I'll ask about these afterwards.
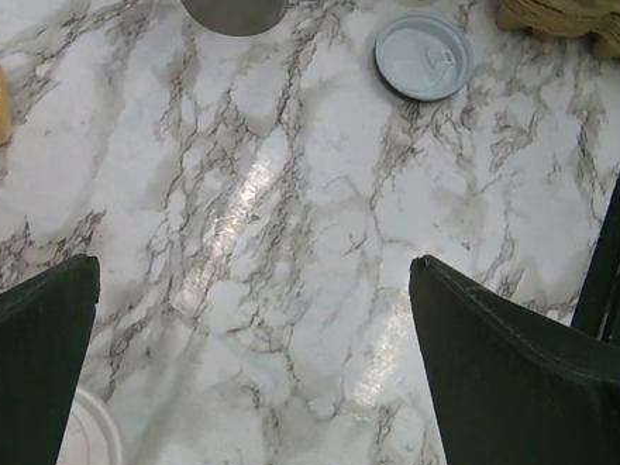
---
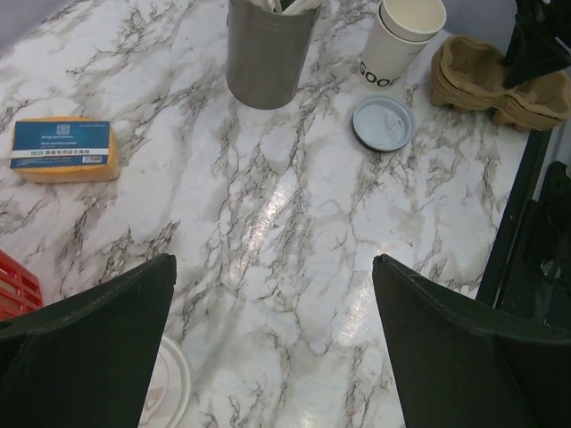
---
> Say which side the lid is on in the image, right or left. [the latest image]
right
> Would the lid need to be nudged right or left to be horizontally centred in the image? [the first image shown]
left
